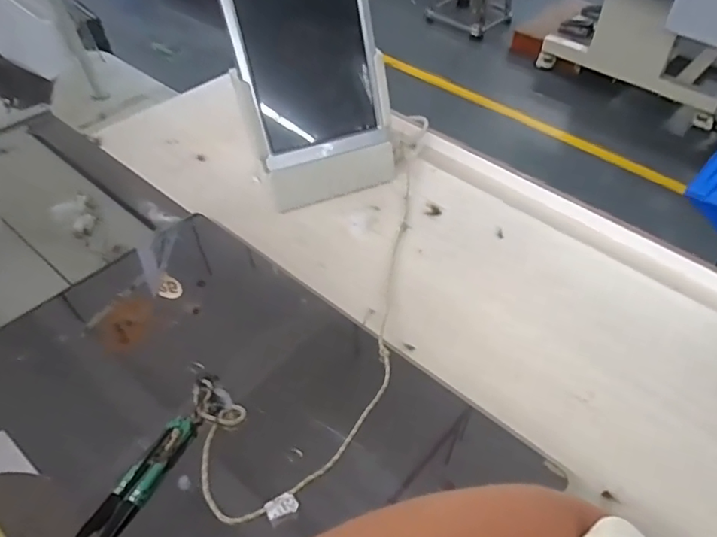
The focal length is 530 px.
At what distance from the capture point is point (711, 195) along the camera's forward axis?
1196 millimetres

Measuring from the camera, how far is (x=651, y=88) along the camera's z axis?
2.204 meters

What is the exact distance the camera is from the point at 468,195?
24.83 inches

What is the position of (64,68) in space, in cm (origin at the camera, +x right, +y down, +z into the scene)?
(-45.6, -31.1, 89.6)

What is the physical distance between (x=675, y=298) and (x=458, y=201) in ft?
0.841

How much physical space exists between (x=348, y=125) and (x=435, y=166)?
0.118m

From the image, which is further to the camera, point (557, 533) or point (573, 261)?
point (573, 261)

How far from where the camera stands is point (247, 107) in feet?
1.830

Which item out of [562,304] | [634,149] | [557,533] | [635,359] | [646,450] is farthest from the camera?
[634,149]

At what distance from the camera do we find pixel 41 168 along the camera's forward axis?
72.9 cm

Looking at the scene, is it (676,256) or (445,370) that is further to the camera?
(676,256)

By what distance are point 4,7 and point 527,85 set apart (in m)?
2.139

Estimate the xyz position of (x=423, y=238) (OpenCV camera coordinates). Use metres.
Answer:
(0.074, -0.032, 0.580)

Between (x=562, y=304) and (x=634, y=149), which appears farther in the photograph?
(x=634, y=149)

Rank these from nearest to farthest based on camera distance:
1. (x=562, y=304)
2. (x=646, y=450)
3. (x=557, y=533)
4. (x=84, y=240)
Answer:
(x=557, y=533) → (x=646, y=450) → (x=562, y=304) → (x=84, y=240)

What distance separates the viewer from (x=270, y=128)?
0.571 m

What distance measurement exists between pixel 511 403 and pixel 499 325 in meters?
0.087

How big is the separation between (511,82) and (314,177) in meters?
2.170

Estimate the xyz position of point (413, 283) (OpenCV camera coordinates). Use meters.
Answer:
(0.058, 0.016, 0.536)

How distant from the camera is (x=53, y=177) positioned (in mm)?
745

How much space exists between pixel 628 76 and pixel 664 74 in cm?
14.4

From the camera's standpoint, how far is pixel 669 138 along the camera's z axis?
7.551ft

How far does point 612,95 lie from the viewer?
2.341 m
